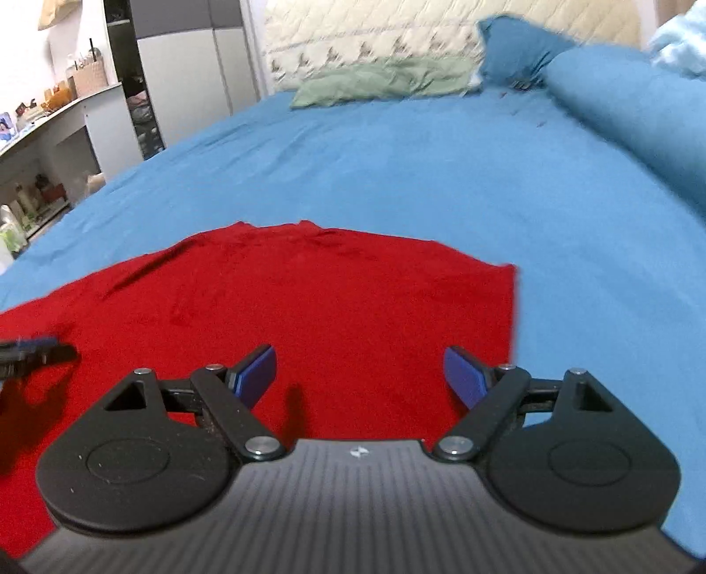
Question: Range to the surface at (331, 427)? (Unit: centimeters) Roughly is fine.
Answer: The surface at (331, 427) lies at roughly 16 cm from the camera.

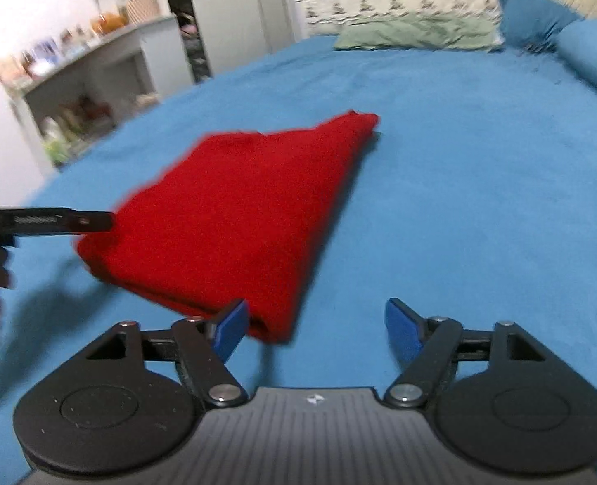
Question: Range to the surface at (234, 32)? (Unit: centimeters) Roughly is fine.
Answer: The surface at (234, 32) lies at roughly 127 cm from the camera.

